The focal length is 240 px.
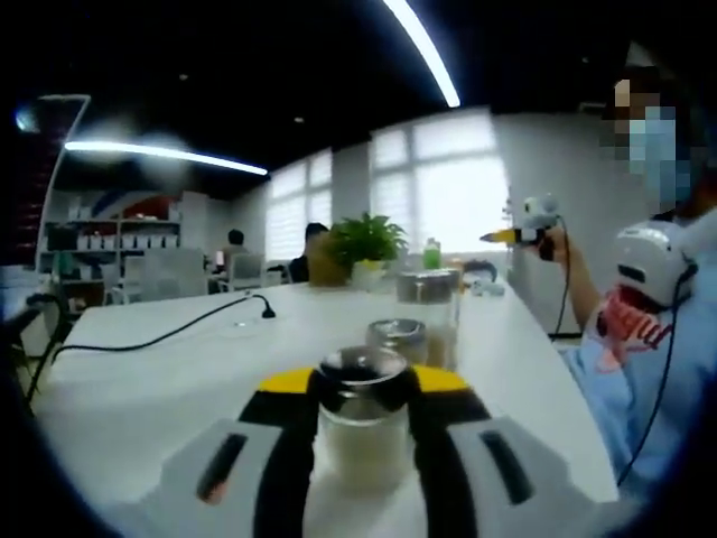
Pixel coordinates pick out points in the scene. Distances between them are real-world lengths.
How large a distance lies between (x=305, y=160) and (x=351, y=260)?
10.640 feet

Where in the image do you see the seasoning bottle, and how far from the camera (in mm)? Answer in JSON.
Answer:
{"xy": [361, 420], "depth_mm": 86}

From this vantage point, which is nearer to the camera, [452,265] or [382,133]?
[452,265]

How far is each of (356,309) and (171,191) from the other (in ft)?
16.977

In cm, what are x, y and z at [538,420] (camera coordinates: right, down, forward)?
(14.4, 12.9, 12.1)

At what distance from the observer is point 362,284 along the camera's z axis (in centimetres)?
107.5

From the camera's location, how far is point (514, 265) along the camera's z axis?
205.6cm

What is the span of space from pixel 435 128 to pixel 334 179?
1.619 m

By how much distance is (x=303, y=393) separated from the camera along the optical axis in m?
0.086

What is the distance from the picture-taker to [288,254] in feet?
12.661

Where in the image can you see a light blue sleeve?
[627, 370]

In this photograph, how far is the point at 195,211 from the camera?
4014 millimetres

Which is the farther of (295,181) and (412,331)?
(295,181)

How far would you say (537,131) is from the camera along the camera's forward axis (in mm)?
1786

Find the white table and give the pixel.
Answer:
(146, 381)

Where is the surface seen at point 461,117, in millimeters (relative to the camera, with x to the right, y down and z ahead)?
(1166, -1799, 2259)

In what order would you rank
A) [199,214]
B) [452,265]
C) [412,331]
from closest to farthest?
[412,331] < [452,265] < [199,214]

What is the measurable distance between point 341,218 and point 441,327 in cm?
313.8

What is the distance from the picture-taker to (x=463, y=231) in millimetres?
2384

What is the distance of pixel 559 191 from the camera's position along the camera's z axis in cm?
174.1
